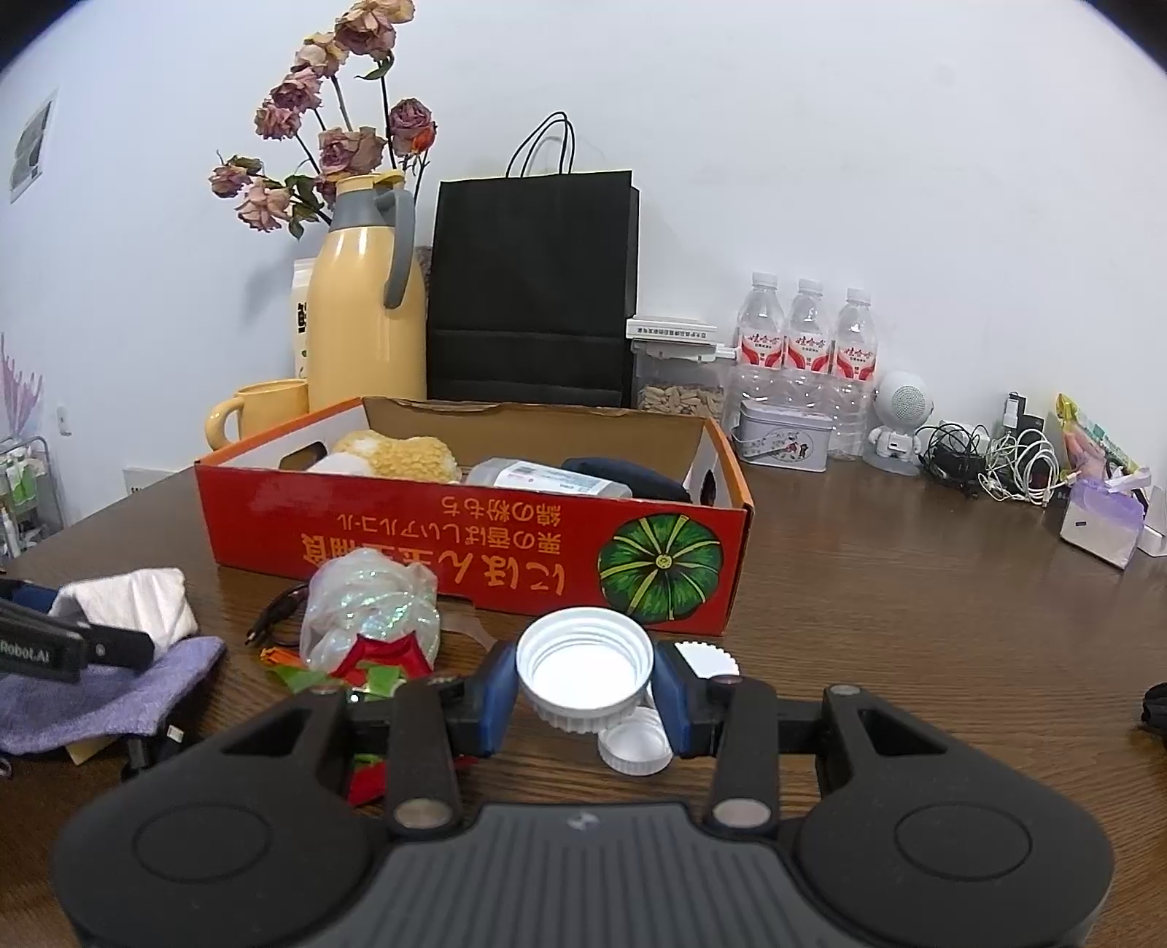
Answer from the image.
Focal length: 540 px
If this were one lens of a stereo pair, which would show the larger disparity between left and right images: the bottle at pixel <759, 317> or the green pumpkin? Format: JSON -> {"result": "the green pumpkin"}
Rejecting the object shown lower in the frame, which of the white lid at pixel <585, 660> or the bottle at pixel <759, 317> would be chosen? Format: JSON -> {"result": "the bottle"}
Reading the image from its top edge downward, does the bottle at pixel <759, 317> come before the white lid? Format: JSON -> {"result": "yes"}
